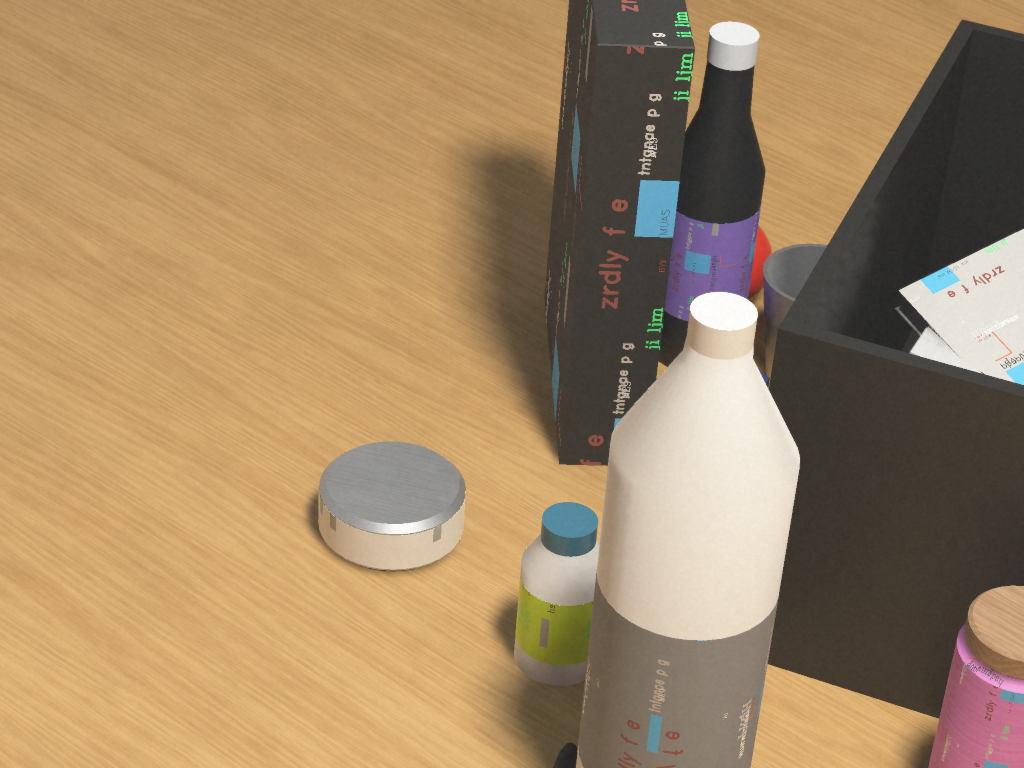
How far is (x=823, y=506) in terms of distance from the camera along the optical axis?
4.247ft

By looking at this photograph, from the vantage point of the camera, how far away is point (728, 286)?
1552mm

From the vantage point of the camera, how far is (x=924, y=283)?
4.661ft

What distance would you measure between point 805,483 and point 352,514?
0.877 feet

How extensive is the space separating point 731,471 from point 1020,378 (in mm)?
337

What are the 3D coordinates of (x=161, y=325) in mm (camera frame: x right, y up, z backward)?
(-227, 38, -1597)

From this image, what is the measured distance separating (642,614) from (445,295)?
534mm

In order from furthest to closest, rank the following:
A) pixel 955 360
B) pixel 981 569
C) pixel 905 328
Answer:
pixel 905 328
pixel 955 360
pixel 981 569

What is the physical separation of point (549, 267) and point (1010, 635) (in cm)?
51.2

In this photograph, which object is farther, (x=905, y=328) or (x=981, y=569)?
(x=905, y=328)

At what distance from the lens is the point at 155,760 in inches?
50.38

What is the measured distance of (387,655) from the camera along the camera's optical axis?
53.36 inches

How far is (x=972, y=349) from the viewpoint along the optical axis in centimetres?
139.1

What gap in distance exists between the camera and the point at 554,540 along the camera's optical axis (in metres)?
1.298

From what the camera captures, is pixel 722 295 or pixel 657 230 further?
pixel 657 230

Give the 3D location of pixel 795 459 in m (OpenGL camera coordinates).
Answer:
(0.130, -0.035, -1.130)

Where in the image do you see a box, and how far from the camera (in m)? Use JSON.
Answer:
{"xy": [613, 211], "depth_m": 1.396}

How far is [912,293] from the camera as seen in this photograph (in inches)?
55.75

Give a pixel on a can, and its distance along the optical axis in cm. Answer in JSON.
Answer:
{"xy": [391, 506], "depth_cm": 140.5}
